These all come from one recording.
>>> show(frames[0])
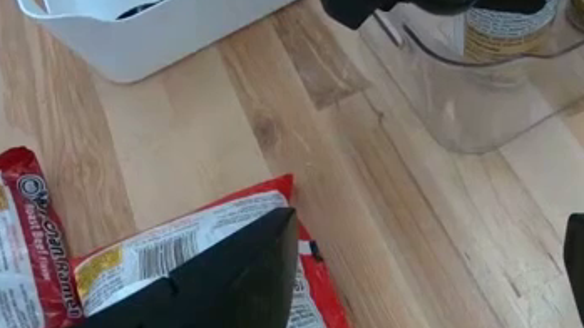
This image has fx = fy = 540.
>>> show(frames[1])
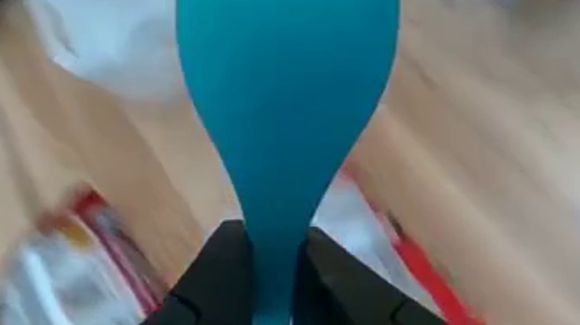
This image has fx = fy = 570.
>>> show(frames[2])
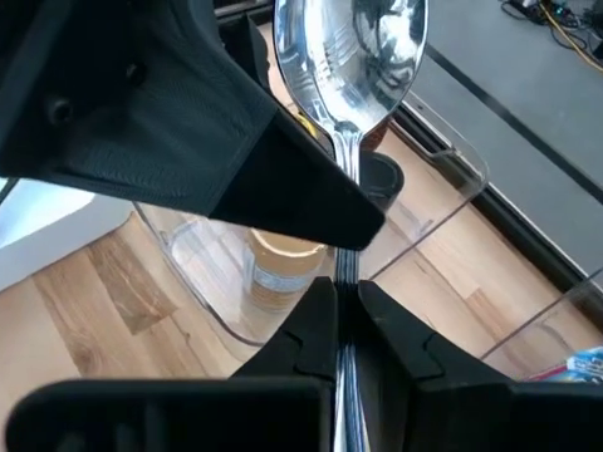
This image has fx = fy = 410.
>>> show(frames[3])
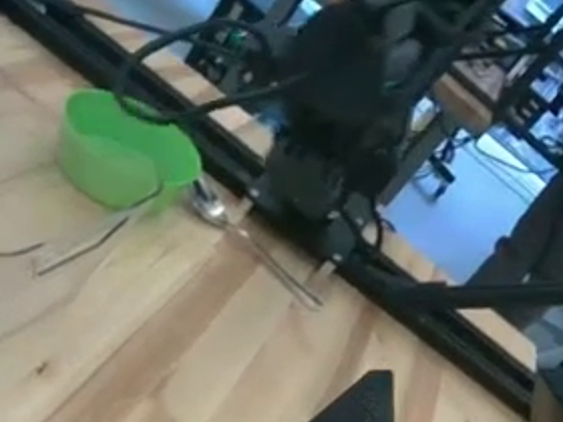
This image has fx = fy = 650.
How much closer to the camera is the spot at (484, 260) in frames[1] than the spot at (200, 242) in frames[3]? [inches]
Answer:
12.1
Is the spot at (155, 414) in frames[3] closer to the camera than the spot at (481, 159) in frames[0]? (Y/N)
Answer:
N
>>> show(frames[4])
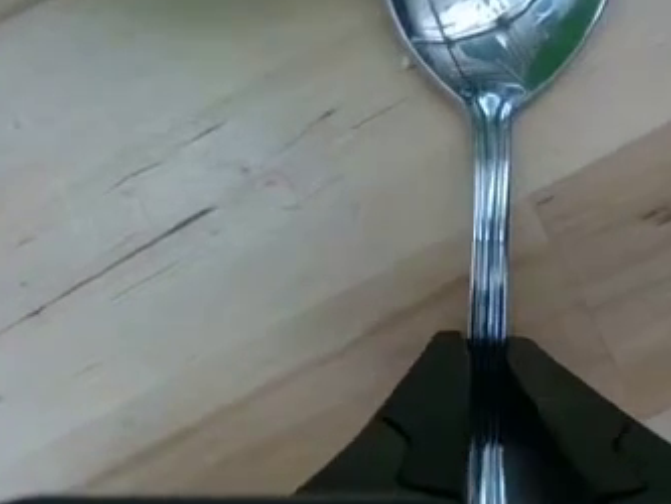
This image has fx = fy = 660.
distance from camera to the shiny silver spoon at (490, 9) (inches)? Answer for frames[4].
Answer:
4.1
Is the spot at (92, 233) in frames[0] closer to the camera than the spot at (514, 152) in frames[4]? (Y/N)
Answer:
N
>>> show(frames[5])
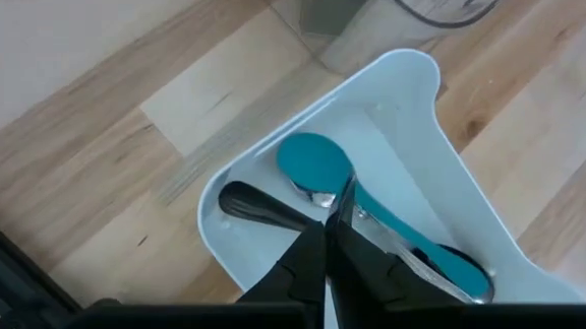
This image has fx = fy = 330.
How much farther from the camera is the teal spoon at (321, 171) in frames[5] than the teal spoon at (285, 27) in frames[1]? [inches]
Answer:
4.6
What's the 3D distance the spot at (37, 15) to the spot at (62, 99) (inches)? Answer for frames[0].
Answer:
3.2
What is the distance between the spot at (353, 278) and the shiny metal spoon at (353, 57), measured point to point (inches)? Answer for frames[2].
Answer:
2.2
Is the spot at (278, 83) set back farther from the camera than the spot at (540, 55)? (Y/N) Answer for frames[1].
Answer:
N
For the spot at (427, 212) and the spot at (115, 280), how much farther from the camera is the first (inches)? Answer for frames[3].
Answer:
109.0
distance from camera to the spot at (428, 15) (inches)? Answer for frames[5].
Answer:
10.1
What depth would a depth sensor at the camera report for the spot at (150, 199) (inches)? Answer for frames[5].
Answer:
8.2
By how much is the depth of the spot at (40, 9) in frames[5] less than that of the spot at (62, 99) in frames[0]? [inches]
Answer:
8.4
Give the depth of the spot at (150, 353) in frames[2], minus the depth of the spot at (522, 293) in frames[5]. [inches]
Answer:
4.1
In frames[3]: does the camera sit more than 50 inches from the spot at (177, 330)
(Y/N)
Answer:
N
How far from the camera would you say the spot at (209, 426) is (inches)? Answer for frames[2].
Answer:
1.4
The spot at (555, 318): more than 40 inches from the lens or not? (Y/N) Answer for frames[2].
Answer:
N
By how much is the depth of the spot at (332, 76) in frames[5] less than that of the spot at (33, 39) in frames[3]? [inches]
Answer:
19.3
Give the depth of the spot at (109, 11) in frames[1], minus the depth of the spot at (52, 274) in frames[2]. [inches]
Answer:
3.4
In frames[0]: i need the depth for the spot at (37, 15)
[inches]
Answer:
13.7
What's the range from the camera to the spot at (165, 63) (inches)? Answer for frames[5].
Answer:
8.5
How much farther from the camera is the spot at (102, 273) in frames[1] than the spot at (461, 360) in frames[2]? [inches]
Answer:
10.6
